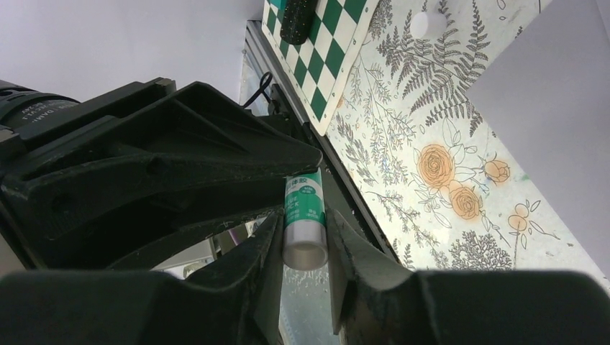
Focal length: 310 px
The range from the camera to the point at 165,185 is 13 cm.
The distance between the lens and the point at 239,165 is 14 cm.
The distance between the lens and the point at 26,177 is 10 cm.
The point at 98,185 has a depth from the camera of 11 cm.
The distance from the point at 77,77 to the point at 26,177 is 68 cm.
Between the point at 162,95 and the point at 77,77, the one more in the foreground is the point at 162,95.
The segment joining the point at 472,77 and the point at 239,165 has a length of 19 cm.
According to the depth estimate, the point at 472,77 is 23 cm from the camera.
